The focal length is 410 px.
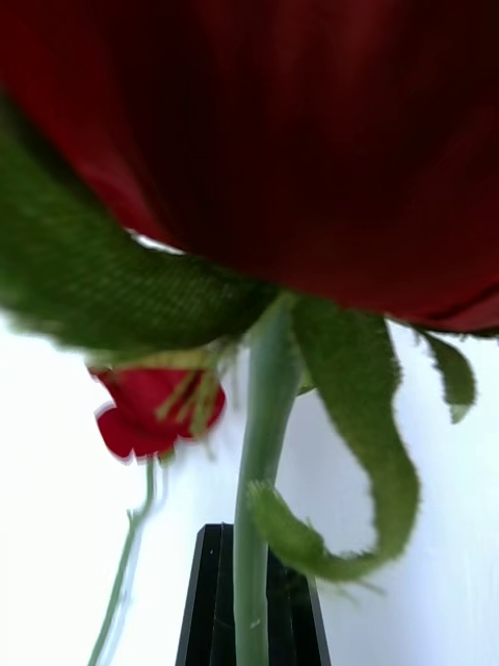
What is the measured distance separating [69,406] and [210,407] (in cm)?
15.9

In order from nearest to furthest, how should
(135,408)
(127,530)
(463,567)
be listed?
(463,567) < (135,408) < (127,530)

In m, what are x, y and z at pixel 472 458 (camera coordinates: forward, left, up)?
(0.214, -0.120, -0.065)

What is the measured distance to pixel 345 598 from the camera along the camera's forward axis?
0.23m

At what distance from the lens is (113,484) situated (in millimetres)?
325

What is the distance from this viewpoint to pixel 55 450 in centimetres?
36.3

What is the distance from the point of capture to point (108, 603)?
1.016 feet

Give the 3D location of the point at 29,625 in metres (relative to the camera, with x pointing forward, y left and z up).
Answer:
(0.346, 0.184, -0.250)

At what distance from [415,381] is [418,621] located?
127 millimetres

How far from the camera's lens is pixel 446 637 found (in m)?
0.21

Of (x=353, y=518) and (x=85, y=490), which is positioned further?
(x=85, y=490)

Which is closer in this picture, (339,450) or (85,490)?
(339,450)

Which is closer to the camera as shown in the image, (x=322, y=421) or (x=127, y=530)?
(x=322, y=421)

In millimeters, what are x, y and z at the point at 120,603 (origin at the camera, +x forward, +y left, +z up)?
(305, 94, -202)

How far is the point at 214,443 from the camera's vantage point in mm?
288

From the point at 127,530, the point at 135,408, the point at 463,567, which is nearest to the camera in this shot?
the point at 463,567

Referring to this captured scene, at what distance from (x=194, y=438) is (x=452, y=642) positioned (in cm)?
18.2

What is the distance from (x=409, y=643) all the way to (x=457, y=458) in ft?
0.33

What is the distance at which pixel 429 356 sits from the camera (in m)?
0.23

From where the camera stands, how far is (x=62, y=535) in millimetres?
343

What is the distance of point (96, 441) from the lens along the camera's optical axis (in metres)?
0.34

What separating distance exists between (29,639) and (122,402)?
10.13 inches

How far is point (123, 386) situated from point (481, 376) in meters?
0.20
